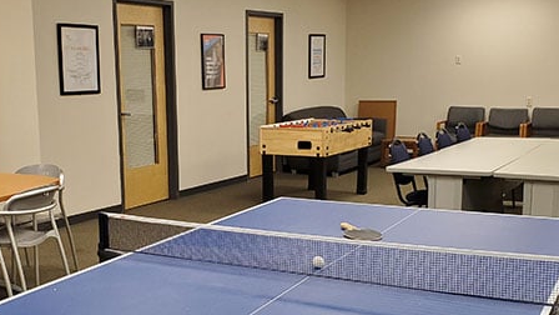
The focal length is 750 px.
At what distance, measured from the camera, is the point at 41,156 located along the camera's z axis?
670 centimetres

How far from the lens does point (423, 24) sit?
39.4 ft

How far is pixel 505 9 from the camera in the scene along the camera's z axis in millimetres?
11456

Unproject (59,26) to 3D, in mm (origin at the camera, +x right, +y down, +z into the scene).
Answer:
(-2031, -1203, 6823)

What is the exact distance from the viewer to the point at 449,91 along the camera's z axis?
11.9 meters

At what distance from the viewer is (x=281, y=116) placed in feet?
34.9

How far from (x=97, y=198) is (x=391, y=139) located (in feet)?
19.9

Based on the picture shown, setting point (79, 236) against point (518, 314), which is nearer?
point (518, 314)

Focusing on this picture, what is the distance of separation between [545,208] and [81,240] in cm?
377

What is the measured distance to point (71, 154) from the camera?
7.05m

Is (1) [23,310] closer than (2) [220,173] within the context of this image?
Yes

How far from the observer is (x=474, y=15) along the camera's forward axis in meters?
11.6

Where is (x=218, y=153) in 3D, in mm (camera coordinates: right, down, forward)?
(-766, -54, 9406)

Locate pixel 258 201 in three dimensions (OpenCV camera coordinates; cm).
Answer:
(-24, 50, 845)

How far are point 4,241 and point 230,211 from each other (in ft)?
11.6

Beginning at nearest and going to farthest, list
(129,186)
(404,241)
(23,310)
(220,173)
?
1. (23,310)
2. (404,241)
3. (129,186)
4. (220,173)

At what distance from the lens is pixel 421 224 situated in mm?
3437

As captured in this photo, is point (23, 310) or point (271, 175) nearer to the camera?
point (23, 310)

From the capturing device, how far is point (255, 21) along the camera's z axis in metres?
10.1

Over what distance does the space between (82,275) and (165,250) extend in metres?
0.42

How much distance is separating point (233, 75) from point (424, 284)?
7307 mm

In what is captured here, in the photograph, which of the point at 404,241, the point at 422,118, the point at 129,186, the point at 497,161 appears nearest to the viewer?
the point at 404,241

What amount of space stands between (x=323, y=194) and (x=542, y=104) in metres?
4.85
